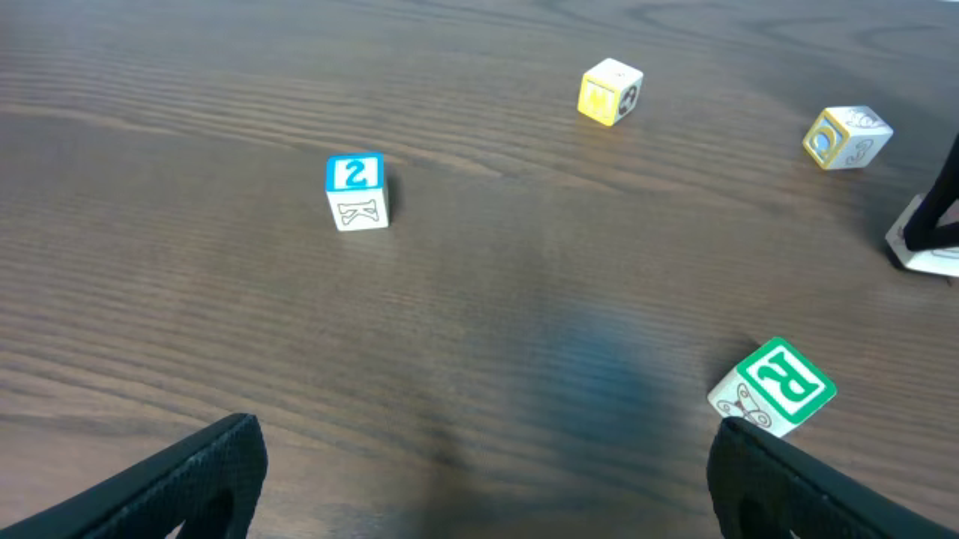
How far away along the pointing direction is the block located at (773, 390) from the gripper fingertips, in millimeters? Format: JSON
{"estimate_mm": 80}

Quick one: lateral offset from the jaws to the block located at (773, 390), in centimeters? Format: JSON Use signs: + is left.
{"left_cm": -12}

